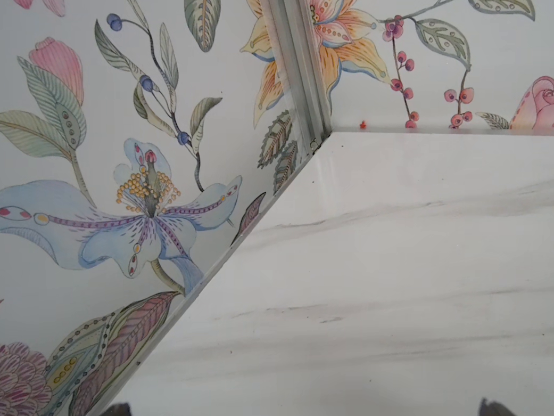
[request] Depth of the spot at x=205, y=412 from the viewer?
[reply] about 23.0 cm
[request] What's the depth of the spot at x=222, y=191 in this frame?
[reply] about 42.2 cm
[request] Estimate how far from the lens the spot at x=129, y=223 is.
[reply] about 33.7 cm
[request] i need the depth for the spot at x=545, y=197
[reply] about 28.0 cm
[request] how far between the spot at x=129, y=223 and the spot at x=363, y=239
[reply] about 21.1 cm
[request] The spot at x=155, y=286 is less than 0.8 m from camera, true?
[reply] yes
